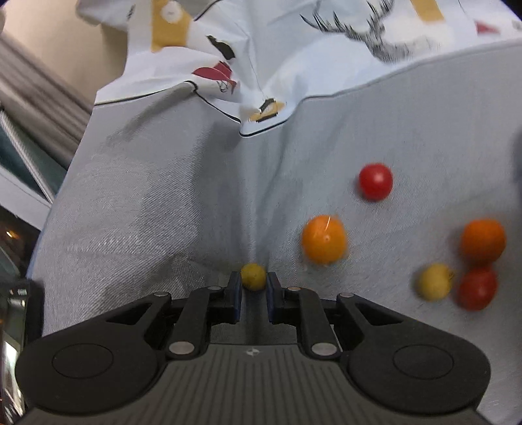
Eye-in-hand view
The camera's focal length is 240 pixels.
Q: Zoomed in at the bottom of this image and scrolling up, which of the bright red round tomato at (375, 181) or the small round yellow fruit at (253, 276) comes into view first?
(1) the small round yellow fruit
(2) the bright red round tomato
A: (1)
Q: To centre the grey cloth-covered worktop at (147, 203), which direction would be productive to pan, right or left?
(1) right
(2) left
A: (2)
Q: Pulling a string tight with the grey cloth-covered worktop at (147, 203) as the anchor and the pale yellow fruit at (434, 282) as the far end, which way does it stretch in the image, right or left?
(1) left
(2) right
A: (2)
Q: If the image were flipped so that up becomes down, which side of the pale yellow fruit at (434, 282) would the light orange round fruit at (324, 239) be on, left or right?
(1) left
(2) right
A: (1)
